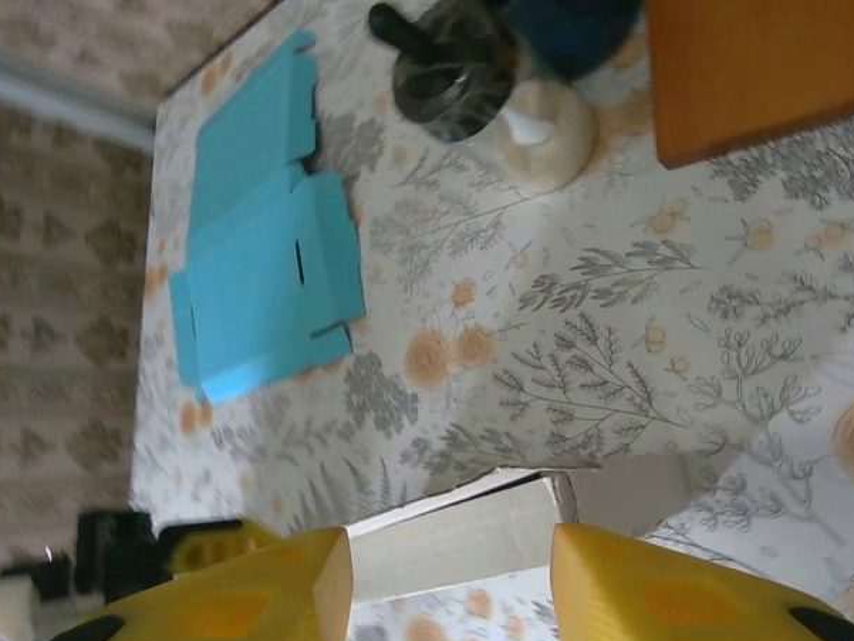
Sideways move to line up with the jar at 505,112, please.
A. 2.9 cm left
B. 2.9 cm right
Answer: B
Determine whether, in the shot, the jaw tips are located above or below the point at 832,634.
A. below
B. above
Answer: B
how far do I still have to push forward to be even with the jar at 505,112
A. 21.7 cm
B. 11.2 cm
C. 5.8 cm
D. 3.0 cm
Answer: A
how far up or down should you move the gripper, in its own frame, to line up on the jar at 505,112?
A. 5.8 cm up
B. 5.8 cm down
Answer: A
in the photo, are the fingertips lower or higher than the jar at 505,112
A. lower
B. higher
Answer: A
